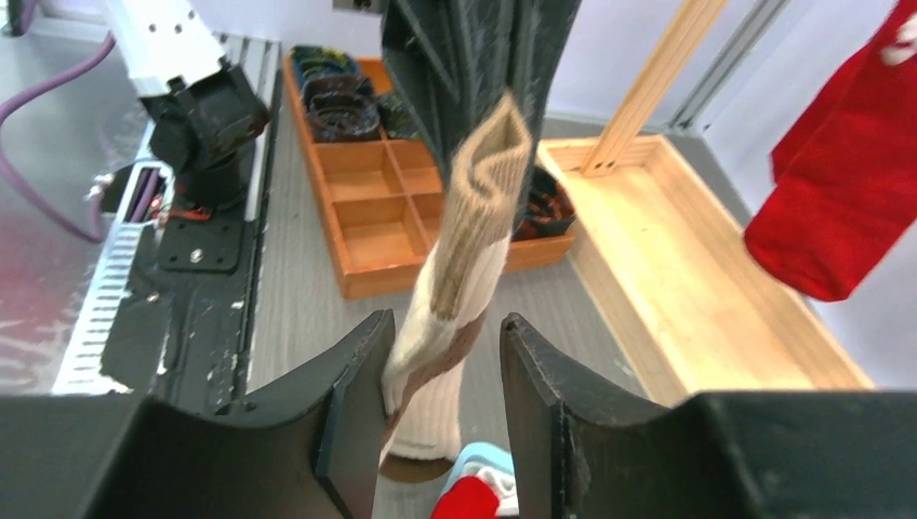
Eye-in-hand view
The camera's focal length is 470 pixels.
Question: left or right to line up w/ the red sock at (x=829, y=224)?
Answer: right

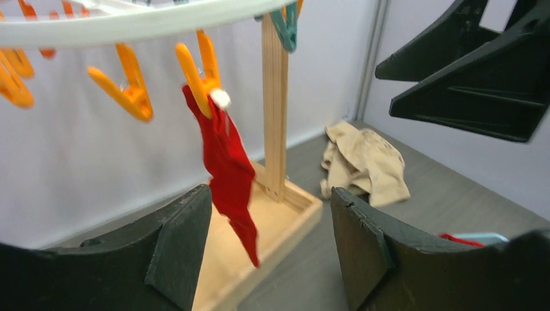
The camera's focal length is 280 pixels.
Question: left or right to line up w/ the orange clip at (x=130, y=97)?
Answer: left

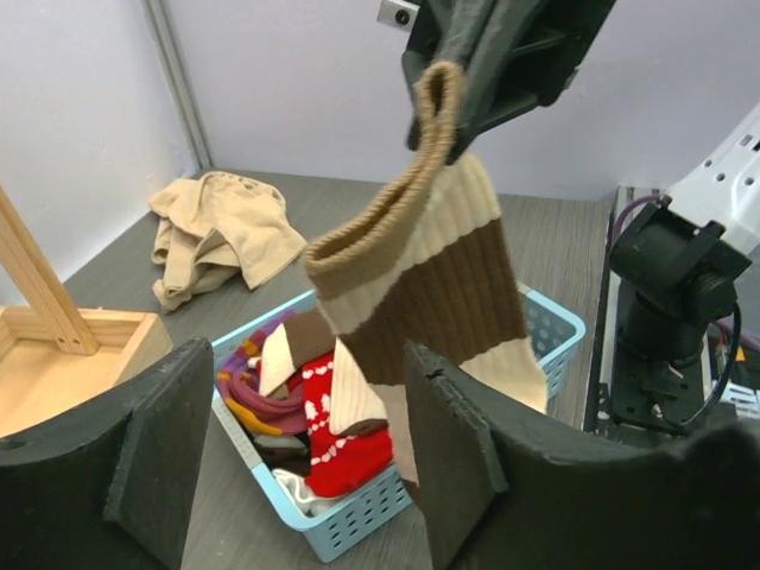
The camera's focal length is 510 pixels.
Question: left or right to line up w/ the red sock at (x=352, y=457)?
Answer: right

